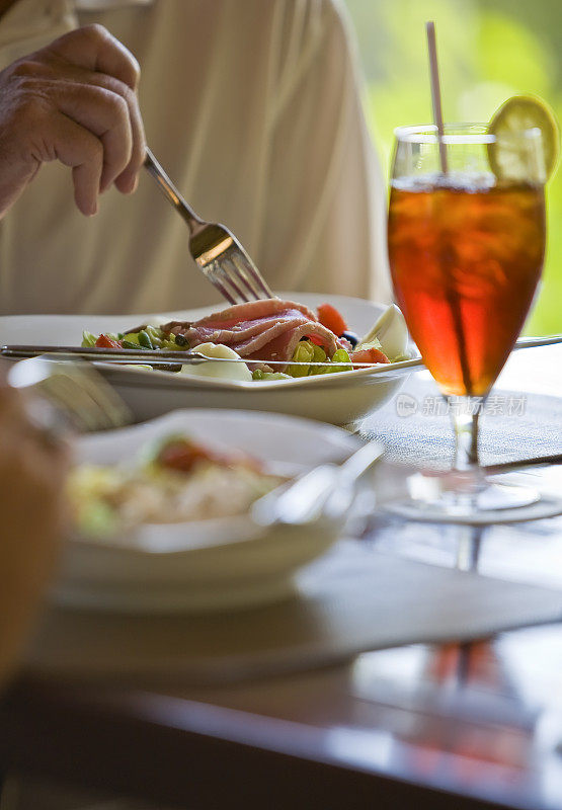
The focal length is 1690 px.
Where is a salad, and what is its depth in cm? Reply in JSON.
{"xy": [258, 340], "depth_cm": 98.8}
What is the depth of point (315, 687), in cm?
58.7
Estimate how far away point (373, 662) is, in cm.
60.3
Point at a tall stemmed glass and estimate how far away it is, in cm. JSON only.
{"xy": [467, 275], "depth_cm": 78.2}
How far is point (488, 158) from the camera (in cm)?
76.9
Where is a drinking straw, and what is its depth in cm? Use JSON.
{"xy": [447, 248], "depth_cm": 78.0}
